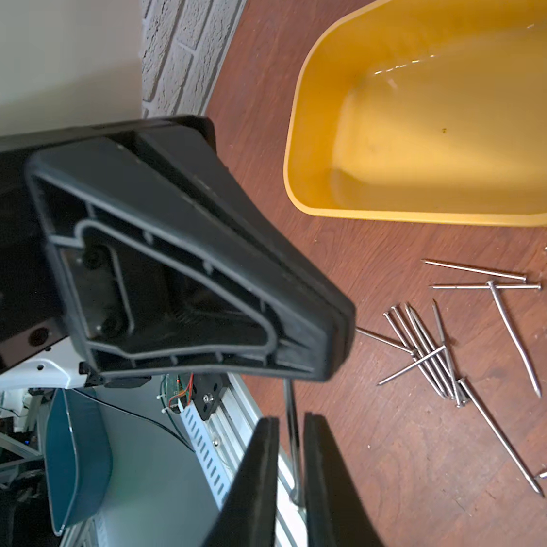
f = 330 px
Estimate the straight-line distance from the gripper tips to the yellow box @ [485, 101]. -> 0.26 m.
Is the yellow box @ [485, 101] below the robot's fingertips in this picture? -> No.
